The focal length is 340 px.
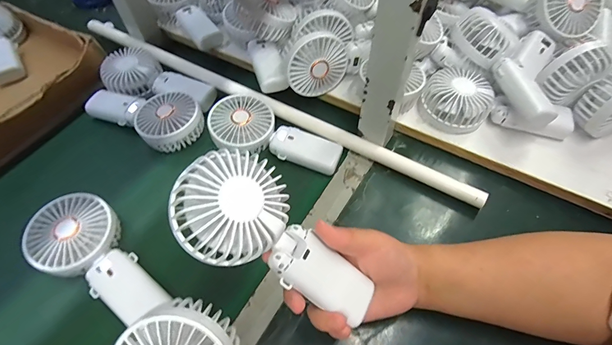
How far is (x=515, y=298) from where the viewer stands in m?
0.299

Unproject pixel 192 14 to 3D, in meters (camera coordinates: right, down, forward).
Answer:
(-0.186, -0.259, 0.556)

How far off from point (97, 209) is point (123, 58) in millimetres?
258

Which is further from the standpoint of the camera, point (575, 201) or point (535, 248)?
point (575, 201)

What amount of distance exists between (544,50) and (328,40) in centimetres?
28.9

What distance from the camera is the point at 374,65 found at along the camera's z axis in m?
0.355

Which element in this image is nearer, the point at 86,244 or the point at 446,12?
the point at 86,244

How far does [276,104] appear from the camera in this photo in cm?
48.5

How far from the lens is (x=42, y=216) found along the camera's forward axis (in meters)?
0.376

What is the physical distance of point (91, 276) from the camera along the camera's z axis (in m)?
0.355

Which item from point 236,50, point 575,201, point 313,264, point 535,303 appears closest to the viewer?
point 313,264

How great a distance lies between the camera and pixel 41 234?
370 mm

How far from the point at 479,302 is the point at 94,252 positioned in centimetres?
38.7

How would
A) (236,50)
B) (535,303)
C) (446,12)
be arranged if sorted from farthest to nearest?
(236,50), (446,12), (535,303)

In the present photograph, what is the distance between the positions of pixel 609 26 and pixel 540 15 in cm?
15.1

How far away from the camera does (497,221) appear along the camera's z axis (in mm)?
410

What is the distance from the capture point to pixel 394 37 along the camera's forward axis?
319 mm

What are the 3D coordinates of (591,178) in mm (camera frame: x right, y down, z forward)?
(338, 8, 401)

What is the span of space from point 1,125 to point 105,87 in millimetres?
137

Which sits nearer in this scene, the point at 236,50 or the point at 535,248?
the point at 535,248

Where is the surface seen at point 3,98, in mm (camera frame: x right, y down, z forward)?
(-485, -119, 543)

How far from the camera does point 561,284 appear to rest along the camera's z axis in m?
0.296

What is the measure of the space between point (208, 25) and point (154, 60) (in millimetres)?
103
